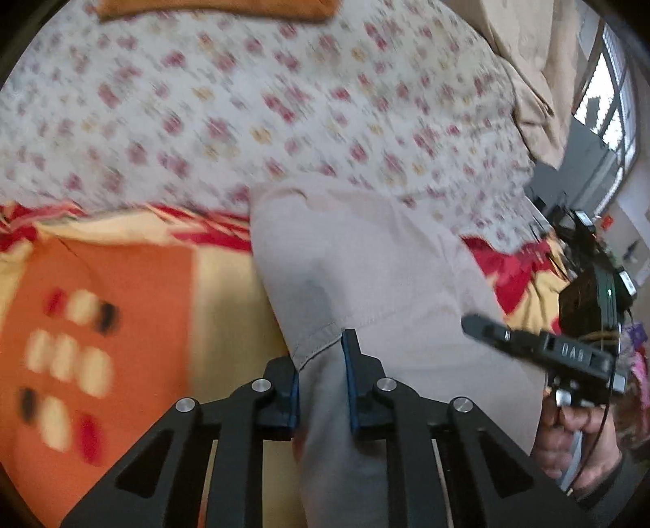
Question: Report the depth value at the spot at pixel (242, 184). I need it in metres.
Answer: approx. 0.293 m

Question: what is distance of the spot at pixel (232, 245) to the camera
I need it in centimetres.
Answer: approx. 26.9 cm

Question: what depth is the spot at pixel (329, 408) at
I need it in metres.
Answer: approx. 0.097 m

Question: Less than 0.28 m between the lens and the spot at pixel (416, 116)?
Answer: no

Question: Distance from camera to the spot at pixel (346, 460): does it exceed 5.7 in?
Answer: no

